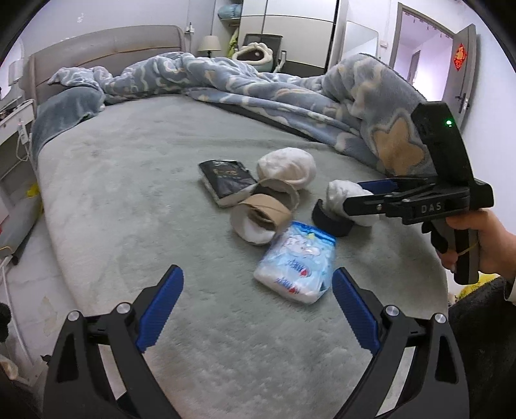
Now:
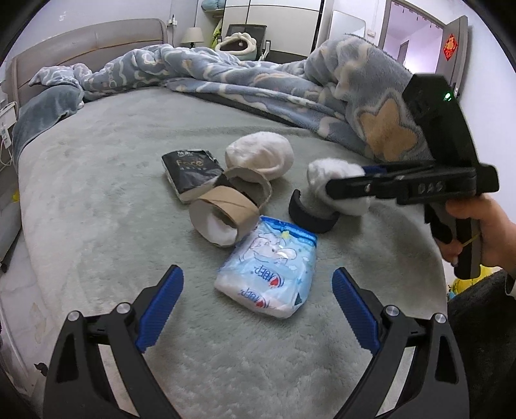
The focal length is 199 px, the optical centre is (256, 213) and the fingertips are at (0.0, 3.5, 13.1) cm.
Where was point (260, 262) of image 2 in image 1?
[292, 256]
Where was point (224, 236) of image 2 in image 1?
[259, 236]
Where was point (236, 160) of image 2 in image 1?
[268, 172]
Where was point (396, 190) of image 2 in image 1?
[403, 211]
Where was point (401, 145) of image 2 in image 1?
[409, 160]
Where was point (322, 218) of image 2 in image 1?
[341, 222]
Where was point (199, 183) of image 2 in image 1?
[236, 190]
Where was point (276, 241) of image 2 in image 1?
[304, 240]
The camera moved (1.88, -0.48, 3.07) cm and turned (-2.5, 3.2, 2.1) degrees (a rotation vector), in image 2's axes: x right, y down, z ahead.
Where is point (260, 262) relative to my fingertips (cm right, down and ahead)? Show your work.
Match in image 1: (292, 256)
Lens distortion: small
Corrected for the turn = (292, 256) rotated by (2.5, -3.2, -2.1) degrees = (282, 246)
Shift in x = 282 − 260 = 22 px
Pixels from centre = 282 − 256 = 26 px
Depth = (focal length × move right − pixels from centre × move ahead) / shift = (199 × 1.88 − 26 × 3.07) / 22 = (374.12 − 79.82) / 22 = 294.3 / 22 = 13.4 cm
Right of the camera = (x − centre x) × depth / focal length = (260 − 256) × 13.4 / 199 = 0.3 cm
Down from the camera = (y − centre y) × depth / focal length = (262 − 213) × 13.4 / 199 = 3.3 cm
From the fingertips = (right, down, depth) − fingertips = (0.3, 3.3, 13.4) − (0.0, 3.5, 13.1) = (0.3, -0.2, 0.3) cm
Between the fingers? yes
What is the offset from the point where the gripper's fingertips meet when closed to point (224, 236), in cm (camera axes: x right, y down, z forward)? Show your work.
Match in image 1: (259, 236)
Lens distortion: small
Corrected for the turn = (259, 236) rotated by (2.5, -3.2, -2.1) degrees = (249, 227)
Shift in x = 249 − 224 = 25 px
Pixels from centre = 249 − 256 = -7 px
Depth = (focal length × move right − pixels from centre × move ahead) / shift = (199 × 1.88 − (-7) × 3.07) / 25 = (374.12 − (-21.49)) / 25 = 395.61 / 25 = 15.8 cm
Right of the camera = (x − centre x) × depth / focal length = (224 − 256) × 15.8 / 199 = -2.5 cm
Down from the camera = (y − centre y) × depth / focal length = (236 − 213) × 15.8 / 199 = 1.8 cm
From the fingertips = (right, down, depth) − fingertips = (-2.5, 1.8, 15.8) − (0.0, 3.5, 13.1) = (-2.5, -1.7, 2.7) cm
Between the fingers? no
